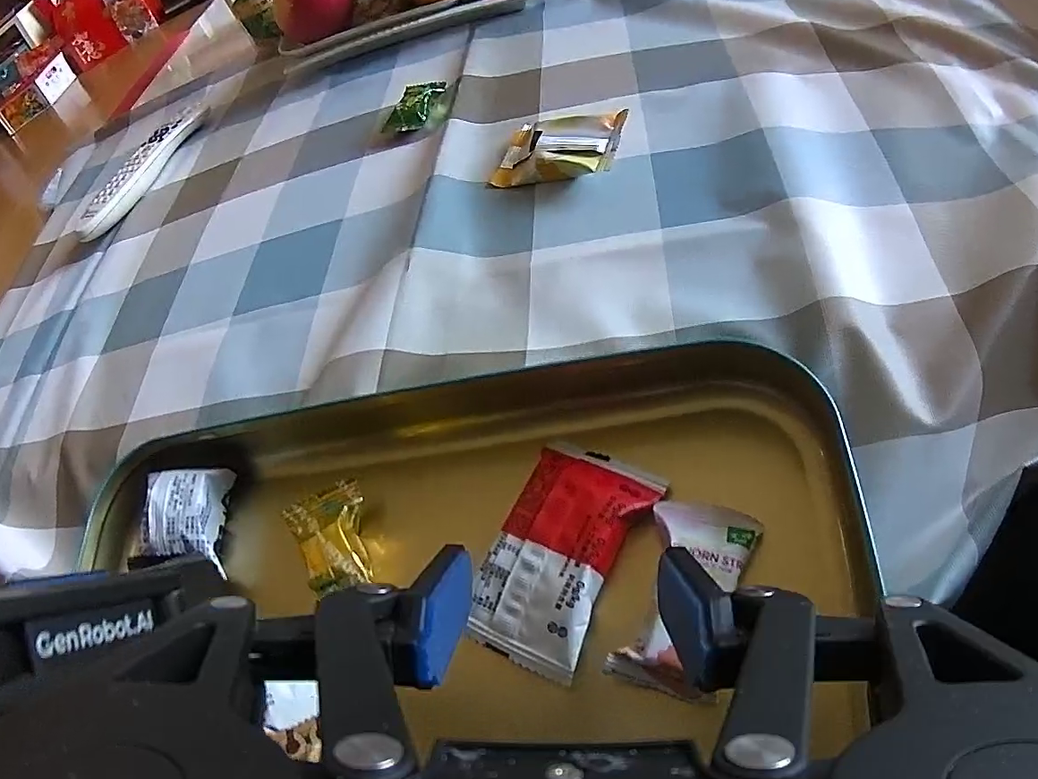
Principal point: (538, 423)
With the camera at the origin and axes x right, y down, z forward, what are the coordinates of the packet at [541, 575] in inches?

[-0.3, 2.2, 8.2]

